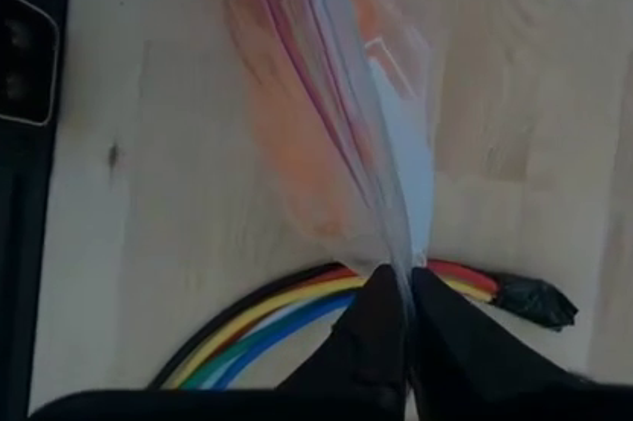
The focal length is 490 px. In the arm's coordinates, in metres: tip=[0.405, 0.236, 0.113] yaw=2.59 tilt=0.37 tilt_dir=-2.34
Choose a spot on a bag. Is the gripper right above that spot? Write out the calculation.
Bag: at (346, 201)
Spot straight below the gripper: (353, 245)
Error right in the image ≈ -0.004 m
Error up in the image ≈ 0.020 m
Image right, in the arm's axes = (cos(yaw), sin(yaw)) = (cos(2.59), sin(2.59)) = (-0.852, 0.524)
Image up, in the arm's axes = (-sin(yaw), cos(yaw)) = (-0.524, -0.852)
Move = error right · image right + error up · image up = -0.004 · (-0.852, 0.524) + 0.020 · (-0.524, -0.852) = (-0.007, -0.019) m
Target = tip + move = (0.405, 0.236) + (-0.007, -0.019) = (0.398, 0.217) m
Length of the move = √((-0.007)² + (-0.019)²) = 0.02025 m
Lined up (within 0.02 m)? 0.02025 ≥ 0.02, so no
